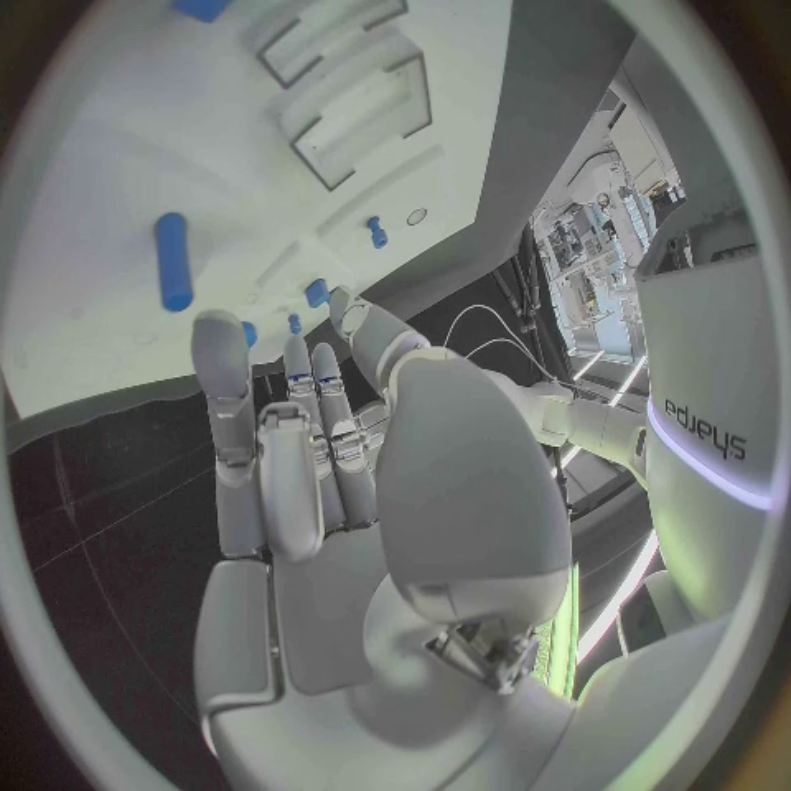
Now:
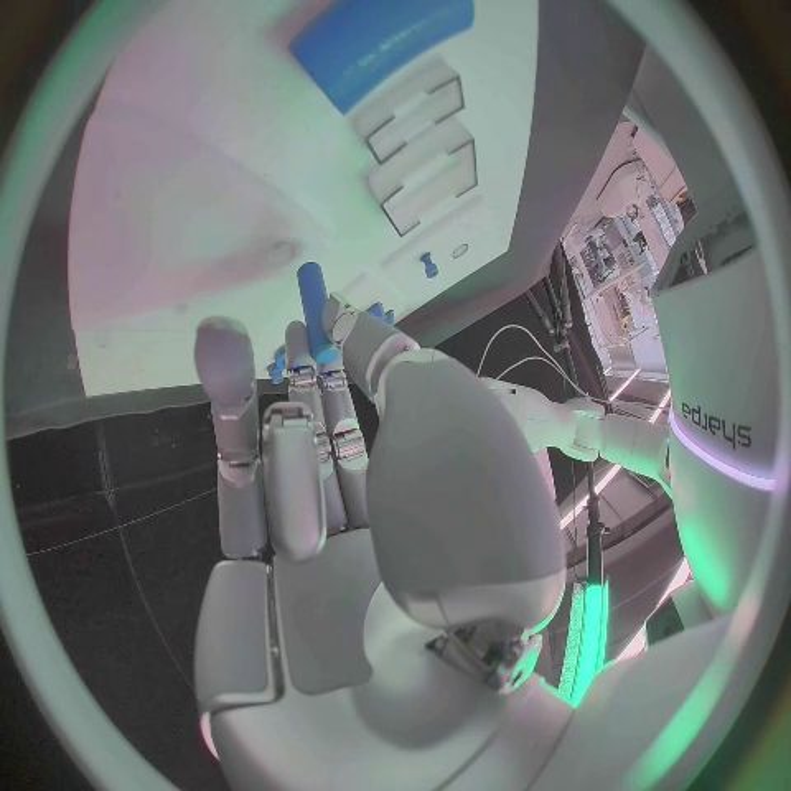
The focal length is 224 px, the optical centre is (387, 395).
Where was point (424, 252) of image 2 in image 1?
[370, 216]
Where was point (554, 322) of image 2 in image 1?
[521, 303]
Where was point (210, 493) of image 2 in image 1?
[167, 494]
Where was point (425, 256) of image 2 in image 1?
[372, 221]
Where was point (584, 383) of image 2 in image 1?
[550, 364]
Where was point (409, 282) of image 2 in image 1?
[355, 253]
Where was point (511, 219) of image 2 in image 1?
[478, 184]
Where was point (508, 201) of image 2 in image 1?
[474, 160]
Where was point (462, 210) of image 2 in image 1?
[415, 163]
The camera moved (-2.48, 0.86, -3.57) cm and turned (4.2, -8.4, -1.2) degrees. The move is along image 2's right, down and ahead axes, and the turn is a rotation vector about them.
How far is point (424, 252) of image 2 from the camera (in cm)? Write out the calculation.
Same point in image 1: (370, 216)
Lens distortion: too large to triangulate
Depth by eye ≈ 21.4 cm
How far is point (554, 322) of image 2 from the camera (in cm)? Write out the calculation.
Same point in image 1: (521, 303)
Lens distortion: too large to triangulate
Depth by eye ≈ 62.6 cm
